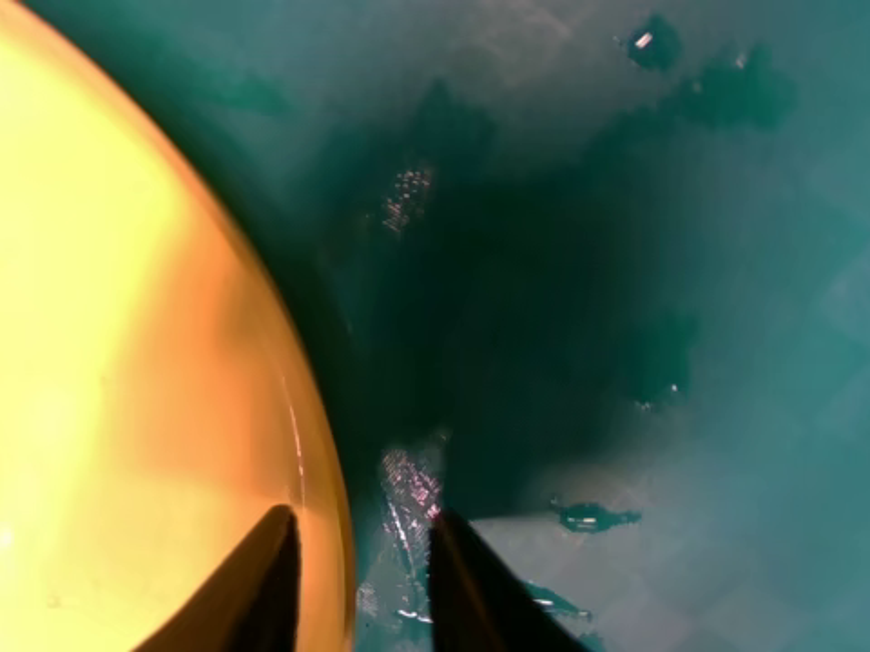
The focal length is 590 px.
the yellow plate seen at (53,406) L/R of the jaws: left
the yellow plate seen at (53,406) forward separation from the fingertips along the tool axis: 0.024 metres
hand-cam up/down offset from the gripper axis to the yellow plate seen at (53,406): 0.010 metres up
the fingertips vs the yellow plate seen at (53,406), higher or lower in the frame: lower
